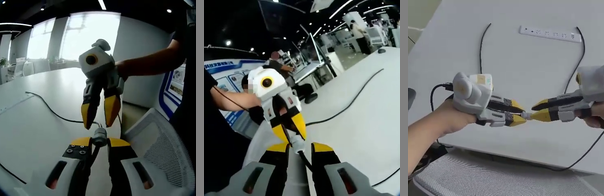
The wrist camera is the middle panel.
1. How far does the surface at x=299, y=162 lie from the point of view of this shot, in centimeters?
That's 26.0 centimeters.
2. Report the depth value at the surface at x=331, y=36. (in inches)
Depth: 153.5 inches.
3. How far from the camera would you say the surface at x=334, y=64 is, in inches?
Estimated at 68.4 inches.
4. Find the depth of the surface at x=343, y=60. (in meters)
Approximately 3.100 meters.
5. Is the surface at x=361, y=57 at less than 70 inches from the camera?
Nope
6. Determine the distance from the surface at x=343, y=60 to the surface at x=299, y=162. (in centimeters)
My estimate is 380.2 centimeters.
